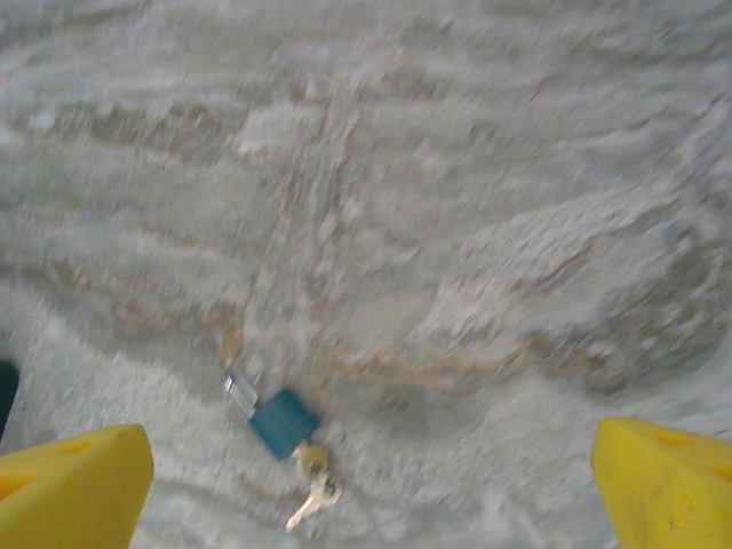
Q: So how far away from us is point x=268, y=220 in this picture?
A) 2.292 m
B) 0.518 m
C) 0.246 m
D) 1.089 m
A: C
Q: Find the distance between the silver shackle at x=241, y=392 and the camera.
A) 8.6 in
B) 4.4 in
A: A
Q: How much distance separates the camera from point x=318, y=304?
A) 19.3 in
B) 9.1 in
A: B
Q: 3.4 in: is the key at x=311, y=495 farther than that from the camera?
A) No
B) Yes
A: B
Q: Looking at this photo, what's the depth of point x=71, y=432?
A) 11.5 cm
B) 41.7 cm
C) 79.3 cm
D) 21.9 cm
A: D
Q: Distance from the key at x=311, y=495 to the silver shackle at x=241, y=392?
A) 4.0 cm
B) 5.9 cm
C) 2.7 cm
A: B
